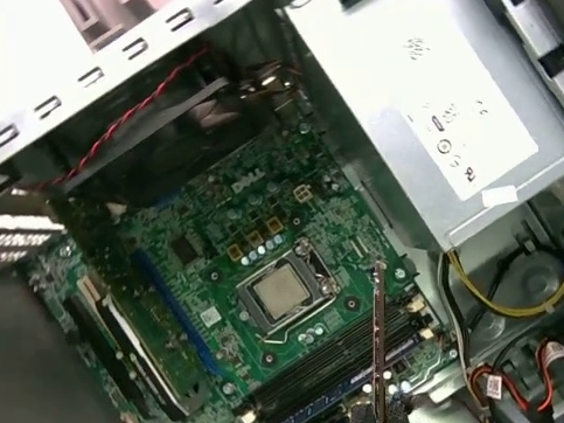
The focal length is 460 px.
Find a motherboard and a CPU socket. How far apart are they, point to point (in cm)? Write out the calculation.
Motherboard: pixel (215, 306), depth ≈ 35.2 cm
CPU socket: pixel (290, 289), depth ≈ 34.5 cm
Difference across the image ≈ 5.9 cm
Depth difference = 35.2 - 34.5 = 0.7 cm
Total distance = √(difference across the image² + depth difference²) = √(5.9² + 0.7²) = 5.9 cm
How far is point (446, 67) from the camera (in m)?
0.209
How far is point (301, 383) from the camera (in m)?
0.347
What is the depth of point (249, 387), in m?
0.351
